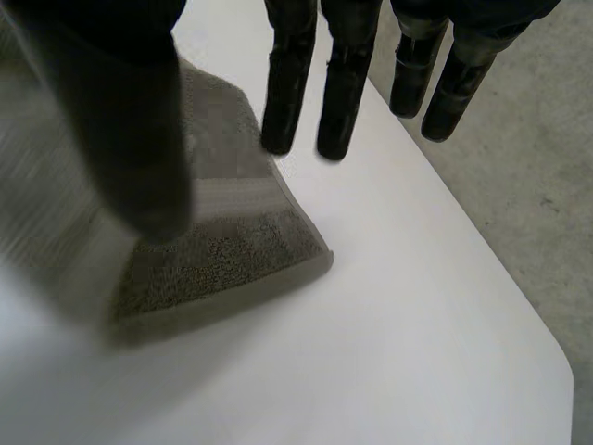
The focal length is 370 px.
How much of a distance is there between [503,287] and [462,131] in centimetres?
25.6

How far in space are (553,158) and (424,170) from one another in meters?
0.18

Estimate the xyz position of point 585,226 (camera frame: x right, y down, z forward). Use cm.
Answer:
(42.2, 1.0, 52.2)

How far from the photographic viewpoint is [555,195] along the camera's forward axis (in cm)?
53.6

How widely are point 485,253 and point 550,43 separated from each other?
1.020ft

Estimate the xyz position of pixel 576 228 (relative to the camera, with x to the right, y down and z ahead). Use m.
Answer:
(0.415, 0.013, 0.529)

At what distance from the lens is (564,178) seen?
1.722ft

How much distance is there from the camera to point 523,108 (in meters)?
0.54

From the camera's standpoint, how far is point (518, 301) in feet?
1.85

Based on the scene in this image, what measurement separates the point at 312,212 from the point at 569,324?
484mm

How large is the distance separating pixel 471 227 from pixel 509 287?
0.11 metres

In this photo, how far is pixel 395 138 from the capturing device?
23.12 inches

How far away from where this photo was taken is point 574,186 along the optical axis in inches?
20.48

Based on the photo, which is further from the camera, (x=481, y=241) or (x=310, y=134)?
(x=481, y=241)

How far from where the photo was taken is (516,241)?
0.58 meters

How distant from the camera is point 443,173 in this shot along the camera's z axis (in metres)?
0.63

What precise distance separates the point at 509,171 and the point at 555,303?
22.1 cm

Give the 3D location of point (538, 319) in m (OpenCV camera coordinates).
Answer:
(0.392, 0.160, 0.578)

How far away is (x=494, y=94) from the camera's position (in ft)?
1.82

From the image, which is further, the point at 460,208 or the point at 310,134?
the point at 460,208
